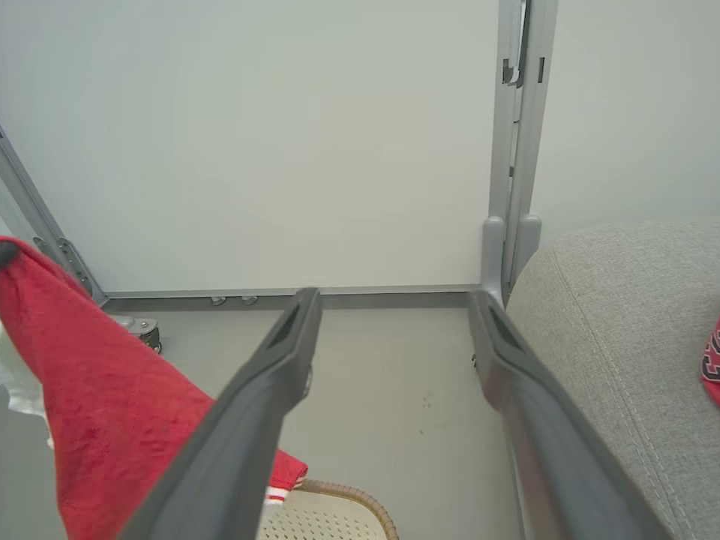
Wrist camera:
**What's the depth to pixel (374, 517)? [cm] A rough figure will do. Digits only.**
37

**What's farther from the viewpoint: pixel (701, 130) or pixel (301, 310)?**
pixel (701, 130)

**Next, the distance between pixel (645, 59) and pixel (454, 262). [cm] A rough figure will do. Digits only.**
45

